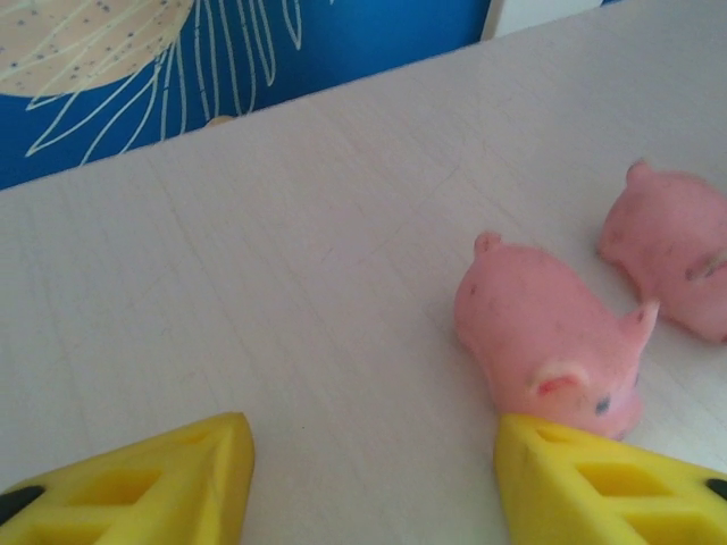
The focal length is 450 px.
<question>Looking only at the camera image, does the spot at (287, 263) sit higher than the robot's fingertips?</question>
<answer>Yes.</answer>
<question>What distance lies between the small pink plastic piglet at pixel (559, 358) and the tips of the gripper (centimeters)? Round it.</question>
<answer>I estimate 4 centimeters.</answer>
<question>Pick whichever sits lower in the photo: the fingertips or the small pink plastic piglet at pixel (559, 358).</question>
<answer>The fingertips are lower in the photo.</answer>
